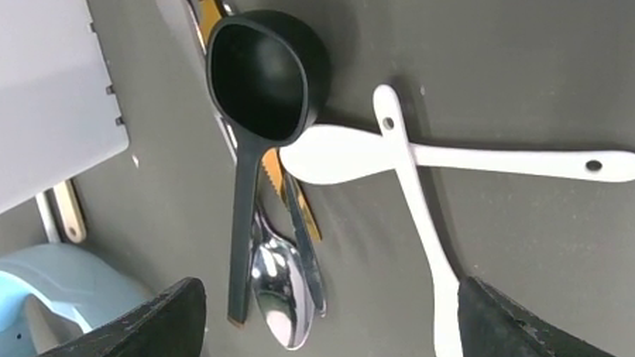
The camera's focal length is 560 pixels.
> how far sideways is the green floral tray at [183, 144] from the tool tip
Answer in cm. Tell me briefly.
I don't see a green floral tray.
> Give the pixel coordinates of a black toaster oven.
The camera can't see the black toaster oven from here.
> Locate a black scoop with one point.
[263, 75]
